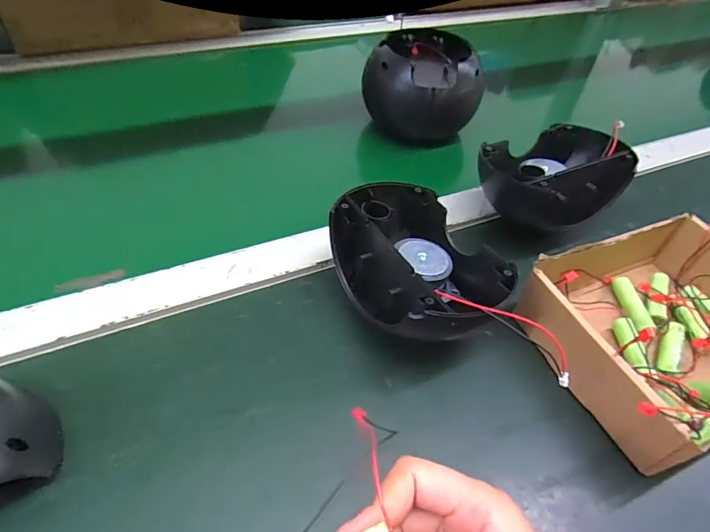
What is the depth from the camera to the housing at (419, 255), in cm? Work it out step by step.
Edge pixels: (339, 198), (483, 327)
Physical size across the line of sight ~ 14.2 cm
Size in pixels = sqrt((483 - 339)**2 + (327 - 198)**2) = 193 px
Focal length ~ 440 px
Depth = focal length * physical size / size in pixels = 440 * 14.2 / 193 = 32.4 cm
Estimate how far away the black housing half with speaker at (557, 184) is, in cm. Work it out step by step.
Edge pixels: (485, 195), (637, 155)
Physical size across the line of sight ~ 14.4 cm
Size in pixels = sqrt((637 - 485)**2 + (195 - 155)**2) = 157 px
Depth = focal length * physical size / size in pixels = 440 * 14.4 / 157 = 40.4 cm
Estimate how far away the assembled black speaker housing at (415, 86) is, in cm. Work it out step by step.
Edge pixels: (361, 86), (484, 86)
Physical size across the line of sight ~ 13.9 cm
Size in pixels = 484 - 361 = 123 px
Depth = focal length * physical size / size in pixels = 440 * 13.9 / 123 = 49.7 cm
